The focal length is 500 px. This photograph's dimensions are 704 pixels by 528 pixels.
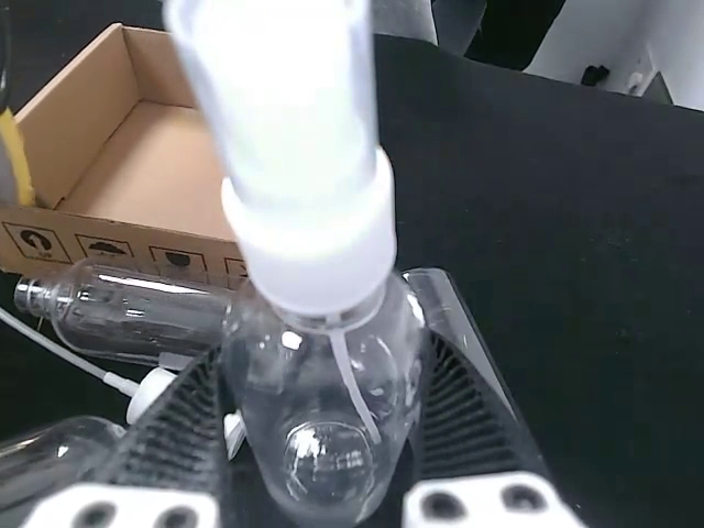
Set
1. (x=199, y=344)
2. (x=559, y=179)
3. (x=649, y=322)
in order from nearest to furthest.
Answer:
(x=199, y=344), (x=649, y=322), (x=559, y=179)

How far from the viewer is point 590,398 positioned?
0.685 feet

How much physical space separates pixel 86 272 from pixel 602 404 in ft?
0.706

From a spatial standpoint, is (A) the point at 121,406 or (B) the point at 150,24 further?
(B) the point at 150,24

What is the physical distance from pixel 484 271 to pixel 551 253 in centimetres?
3.9

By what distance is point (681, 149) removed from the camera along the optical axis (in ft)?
1.030

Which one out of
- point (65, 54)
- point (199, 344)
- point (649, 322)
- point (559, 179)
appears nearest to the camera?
point (199, 344)

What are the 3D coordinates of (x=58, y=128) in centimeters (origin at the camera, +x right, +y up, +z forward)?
(-14.2, 6.4, 24.9)

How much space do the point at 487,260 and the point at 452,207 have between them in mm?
38

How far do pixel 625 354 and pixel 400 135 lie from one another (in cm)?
17.0

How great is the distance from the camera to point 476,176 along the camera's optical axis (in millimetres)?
288

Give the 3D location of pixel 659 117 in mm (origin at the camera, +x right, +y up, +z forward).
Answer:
(209, 93, 333)

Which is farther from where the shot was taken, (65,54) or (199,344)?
(65,54)

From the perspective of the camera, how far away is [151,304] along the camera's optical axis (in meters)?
0.189

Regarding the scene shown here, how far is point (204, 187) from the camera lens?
0.268m

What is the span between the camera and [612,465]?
19.2 centimetres

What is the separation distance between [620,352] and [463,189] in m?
0.113

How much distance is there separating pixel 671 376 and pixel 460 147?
0.532 feet

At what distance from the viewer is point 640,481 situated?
0.189m

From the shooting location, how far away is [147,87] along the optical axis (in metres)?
0.304

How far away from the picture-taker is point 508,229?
0.264 metres

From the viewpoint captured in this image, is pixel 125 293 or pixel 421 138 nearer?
pixel 125 293

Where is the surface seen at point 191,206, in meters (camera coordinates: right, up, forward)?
(-0.079, 0.026, 0.259)
